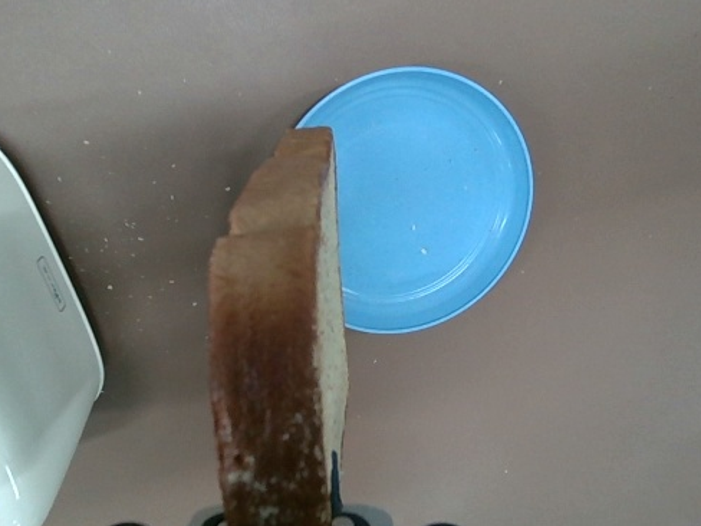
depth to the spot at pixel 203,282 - 418 mm.
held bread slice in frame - True.
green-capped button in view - False.
